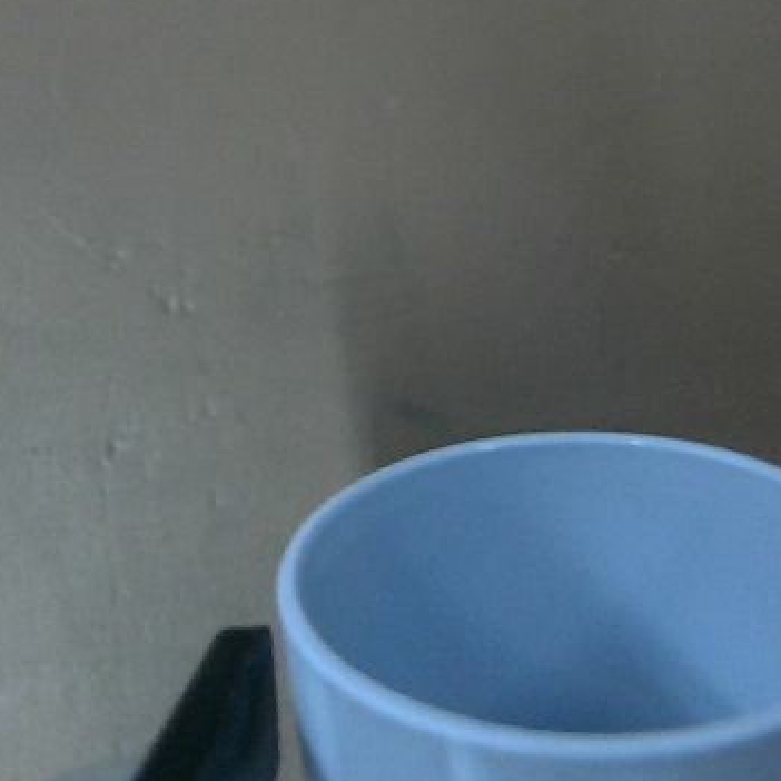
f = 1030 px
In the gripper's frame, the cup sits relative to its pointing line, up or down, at 0.001 m up.
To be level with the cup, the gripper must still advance 0.009 m.
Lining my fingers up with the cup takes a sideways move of 0.007 m to the left.
